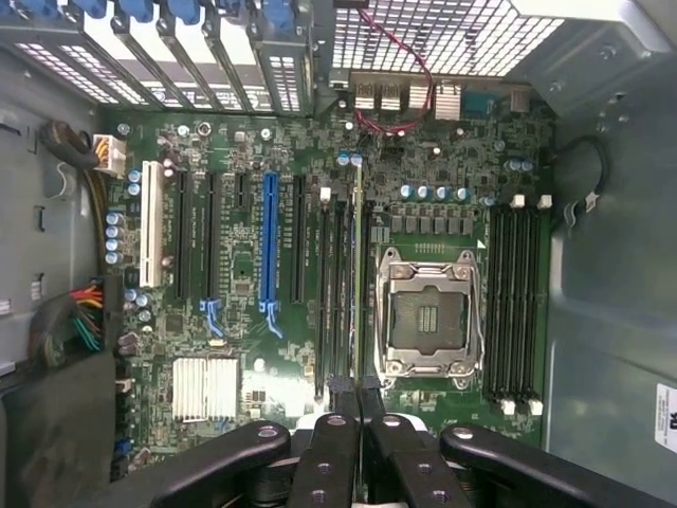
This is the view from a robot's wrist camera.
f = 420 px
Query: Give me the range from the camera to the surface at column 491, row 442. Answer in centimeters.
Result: about 9.6 cm
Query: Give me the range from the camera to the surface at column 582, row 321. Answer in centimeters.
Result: about 27.4 cm
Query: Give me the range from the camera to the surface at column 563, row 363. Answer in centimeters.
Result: about 29.3 cm
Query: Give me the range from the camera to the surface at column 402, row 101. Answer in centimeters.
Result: about 29.0 cm
